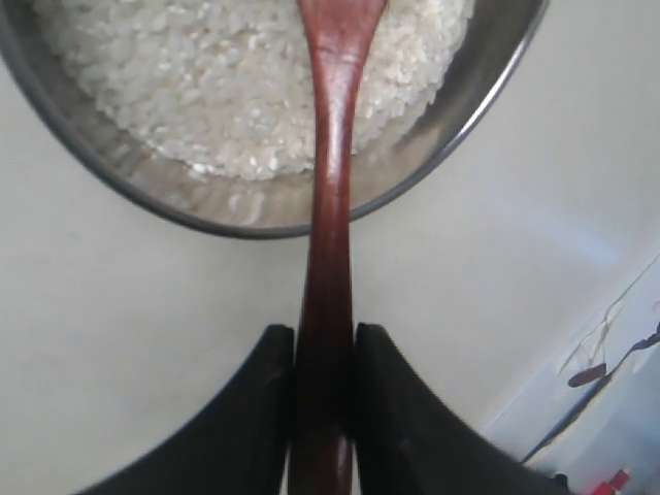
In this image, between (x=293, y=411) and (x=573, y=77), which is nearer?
(x=293, y=411)

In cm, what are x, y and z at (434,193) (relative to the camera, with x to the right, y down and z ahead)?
(5.7, -1.8, 27.1)

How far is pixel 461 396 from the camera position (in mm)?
435

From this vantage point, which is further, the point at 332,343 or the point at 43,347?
the point at 43,347

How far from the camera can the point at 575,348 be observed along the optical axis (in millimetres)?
543

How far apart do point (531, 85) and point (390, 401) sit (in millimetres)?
237

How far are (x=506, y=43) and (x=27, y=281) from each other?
16.7 centimetres

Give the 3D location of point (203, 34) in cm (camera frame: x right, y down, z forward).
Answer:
(-3.0, -4.6, 12.2)

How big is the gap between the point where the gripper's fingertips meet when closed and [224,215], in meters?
0.043

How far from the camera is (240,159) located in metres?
0.139

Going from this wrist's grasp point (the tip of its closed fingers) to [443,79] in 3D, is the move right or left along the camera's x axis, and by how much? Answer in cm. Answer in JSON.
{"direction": "right", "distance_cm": 3.7}

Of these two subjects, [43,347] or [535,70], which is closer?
[43,347]

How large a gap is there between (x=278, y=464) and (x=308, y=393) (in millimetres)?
19

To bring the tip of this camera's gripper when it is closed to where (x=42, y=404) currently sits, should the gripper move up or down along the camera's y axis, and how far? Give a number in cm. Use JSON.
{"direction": "down", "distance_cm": 3.6}

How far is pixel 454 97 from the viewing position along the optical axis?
15.8 centimetres

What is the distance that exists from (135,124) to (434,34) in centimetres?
9.2

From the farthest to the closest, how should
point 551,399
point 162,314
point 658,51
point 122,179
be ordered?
point 551,399 → point 658,51 → point 162,314 → point 122,179

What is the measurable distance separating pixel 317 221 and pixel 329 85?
0.094 feet

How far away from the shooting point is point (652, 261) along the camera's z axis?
0.546 meters

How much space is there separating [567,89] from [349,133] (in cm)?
23.5

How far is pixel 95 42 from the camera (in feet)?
0.349

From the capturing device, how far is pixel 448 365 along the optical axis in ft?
1.276

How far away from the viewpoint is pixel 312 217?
0.107m

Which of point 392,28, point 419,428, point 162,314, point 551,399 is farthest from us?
point 551,399

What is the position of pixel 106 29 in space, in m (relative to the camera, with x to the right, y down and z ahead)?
(-0.046, -0.041, 0.106)

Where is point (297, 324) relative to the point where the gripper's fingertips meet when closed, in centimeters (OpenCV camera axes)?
(-1.5, 1.8, 14.1)

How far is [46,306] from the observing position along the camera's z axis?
17.5 centimetres
